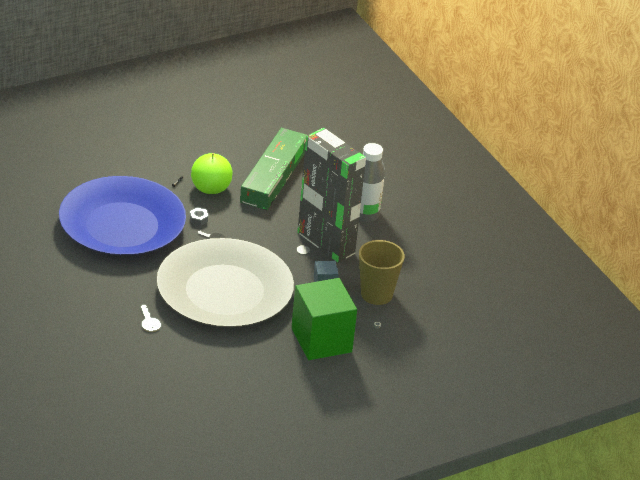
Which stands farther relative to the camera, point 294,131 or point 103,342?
point 294,131

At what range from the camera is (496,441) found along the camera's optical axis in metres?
3.420

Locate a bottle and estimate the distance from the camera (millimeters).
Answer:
[372,183], 3747 millimeters

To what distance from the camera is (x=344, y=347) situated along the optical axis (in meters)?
3.533

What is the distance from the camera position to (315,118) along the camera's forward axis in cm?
400.2

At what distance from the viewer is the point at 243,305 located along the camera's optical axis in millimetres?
3604

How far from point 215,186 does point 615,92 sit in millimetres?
649

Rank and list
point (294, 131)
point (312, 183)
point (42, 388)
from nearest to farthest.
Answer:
point (42, 388), point (312, 183), point (294, 131)

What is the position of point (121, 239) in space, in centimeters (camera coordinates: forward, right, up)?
(370.5, -30.7, 0.1)

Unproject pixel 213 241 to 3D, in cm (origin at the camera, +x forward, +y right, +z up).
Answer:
(369.4, -16.4, -0.2)

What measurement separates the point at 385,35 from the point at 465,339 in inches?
32.69

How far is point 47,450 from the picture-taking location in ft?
10.939

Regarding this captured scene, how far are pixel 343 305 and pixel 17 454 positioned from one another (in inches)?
20.75

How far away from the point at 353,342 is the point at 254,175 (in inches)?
16.00

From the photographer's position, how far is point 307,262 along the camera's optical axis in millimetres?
3703

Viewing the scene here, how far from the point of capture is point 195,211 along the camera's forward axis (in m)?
3.760

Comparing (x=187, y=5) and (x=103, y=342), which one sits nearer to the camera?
(x=103, y=342)

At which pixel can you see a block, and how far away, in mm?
[325, 270], 3641 mm

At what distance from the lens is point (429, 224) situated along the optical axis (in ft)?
12.472
